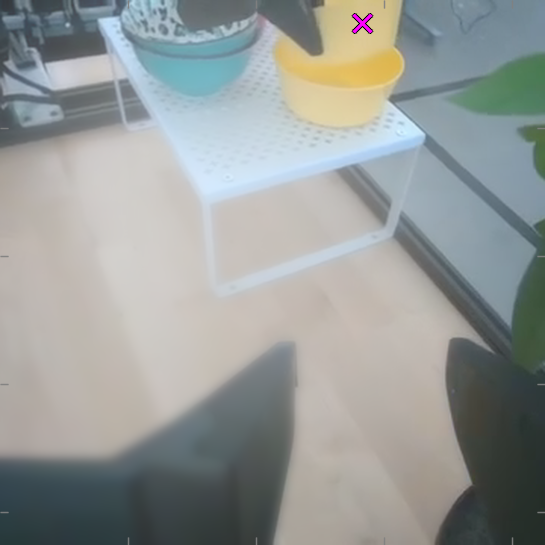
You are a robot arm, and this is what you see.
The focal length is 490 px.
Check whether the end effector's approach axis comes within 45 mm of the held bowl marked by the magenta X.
No.
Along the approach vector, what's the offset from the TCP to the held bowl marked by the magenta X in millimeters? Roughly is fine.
About 347 mm.
